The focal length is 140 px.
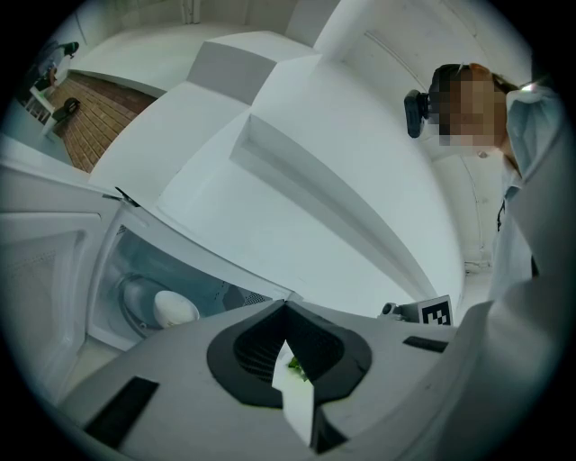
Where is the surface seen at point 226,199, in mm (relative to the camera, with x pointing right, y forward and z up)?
(-252, 523, 128)

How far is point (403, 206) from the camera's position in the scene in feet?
2.210

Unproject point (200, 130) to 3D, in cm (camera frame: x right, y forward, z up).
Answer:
(-28.3, 33.5, 32.6)

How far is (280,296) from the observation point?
0.267 m

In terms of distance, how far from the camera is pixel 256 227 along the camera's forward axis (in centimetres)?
55.3

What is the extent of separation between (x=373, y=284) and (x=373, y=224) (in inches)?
15.44

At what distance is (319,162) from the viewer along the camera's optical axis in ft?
1.673

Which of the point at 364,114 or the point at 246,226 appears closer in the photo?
the point at 246,226

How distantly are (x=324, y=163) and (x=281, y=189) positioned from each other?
21.9 centimetres

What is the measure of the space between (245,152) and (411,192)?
1088 millimetres

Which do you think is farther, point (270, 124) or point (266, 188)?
point (266, 188)

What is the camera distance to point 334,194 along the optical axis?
2.130 ft

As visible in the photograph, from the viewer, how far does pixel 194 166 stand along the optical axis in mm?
358

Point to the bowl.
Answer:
(174, 308)

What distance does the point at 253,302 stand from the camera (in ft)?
0.941

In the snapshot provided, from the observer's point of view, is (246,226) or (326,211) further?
(326,211)

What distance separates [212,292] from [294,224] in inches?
16.66

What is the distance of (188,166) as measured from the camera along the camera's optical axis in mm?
331
